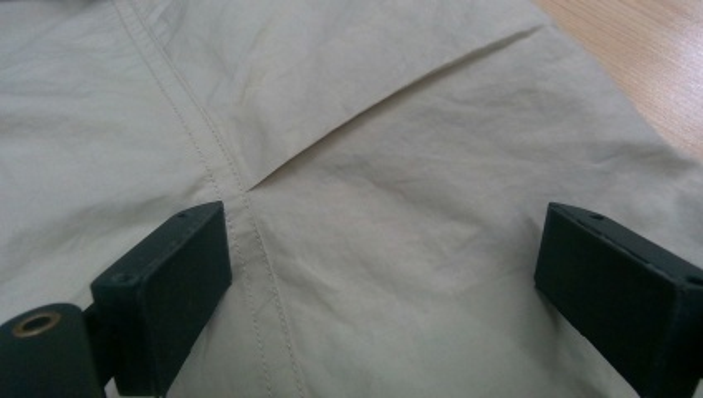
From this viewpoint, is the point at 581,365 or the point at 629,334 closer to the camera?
the point at 629,334

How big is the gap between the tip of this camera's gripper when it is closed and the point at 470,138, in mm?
42

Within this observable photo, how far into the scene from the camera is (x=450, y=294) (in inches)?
3.82

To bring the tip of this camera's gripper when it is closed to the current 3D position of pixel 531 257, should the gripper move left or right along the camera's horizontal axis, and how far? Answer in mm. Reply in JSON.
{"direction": "right", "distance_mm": 41}

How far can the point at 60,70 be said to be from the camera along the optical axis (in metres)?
0.15

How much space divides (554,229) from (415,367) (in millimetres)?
48

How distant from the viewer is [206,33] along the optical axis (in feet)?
0.53

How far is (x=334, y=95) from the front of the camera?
0.464 ft

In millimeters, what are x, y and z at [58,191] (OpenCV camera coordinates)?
(-89, -2, 109)

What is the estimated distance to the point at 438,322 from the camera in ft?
0.31

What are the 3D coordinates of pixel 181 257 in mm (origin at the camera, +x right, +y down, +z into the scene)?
(-33, 12, 71)

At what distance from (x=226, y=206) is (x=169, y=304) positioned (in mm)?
47

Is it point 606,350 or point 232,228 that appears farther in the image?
point 232,228

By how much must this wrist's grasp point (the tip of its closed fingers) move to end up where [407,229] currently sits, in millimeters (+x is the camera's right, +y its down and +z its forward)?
(8, 3, -5)

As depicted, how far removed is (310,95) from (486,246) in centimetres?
8.7

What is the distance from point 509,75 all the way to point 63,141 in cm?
16.0

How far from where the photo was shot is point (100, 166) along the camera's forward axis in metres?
0.12

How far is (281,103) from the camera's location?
13.9 centimetres

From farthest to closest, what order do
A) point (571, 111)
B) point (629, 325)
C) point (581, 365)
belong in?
point (571, 111), point (581, 365), point (629, 325)

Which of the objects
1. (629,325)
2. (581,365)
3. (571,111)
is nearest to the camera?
(629,325)

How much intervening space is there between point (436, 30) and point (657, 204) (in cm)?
10.3

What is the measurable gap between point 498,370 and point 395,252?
1.53 inches

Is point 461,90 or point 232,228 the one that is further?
point 461,90

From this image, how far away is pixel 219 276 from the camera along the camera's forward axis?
87 millimetres

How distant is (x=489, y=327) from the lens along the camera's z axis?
0.308 ft

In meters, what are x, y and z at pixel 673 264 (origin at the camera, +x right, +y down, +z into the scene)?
(0.057, 0.012, 0.064)

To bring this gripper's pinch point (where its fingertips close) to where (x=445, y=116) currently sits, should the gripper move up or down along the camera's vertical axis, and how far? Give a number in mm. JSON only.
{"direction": "up", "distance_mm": 35}
